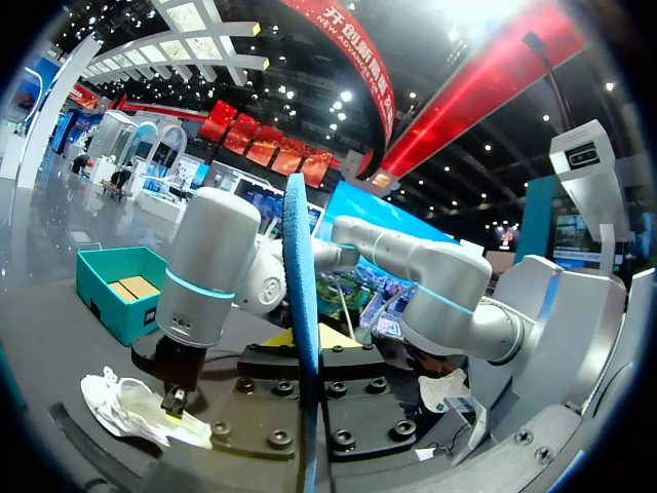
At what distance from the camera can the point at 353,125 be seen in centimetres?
575.5

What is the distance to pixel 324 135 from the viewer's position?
6700 mm

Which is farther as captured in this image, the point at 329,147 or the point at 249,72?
the point at 329,147

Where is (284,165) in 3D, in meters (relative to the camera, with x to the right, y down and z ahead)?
(-1.142, -2.581, 6.758)

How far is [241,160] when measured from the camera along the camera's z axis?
646.0 centimetres

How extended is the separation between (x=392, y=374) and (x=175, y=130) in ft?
22.875

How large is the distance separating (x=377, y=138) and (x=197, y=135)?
5.886 m

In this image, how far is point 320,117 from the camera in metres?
5.945

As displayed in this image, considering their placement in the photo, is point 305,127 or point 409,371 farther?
point 305,127

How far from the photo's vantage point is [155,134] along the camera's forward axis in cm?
382.0

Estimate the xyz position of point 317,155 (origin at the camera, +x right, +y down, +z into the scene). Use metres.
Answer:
(-0.068, -3.004, 6.927)

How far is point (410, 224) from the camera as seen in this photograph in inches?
90.56

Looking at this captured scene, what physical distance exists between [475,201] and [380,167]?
3.642 m

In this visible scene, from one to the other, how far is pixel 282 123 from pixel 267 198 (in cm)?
274.4

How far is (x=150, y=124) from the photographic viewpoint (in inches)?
145.65

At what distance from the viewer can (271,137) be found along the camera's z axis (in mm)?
6599

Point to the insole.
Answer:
(301, 307)

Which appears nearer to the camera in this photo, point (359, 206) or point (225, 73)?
point (359, 206)
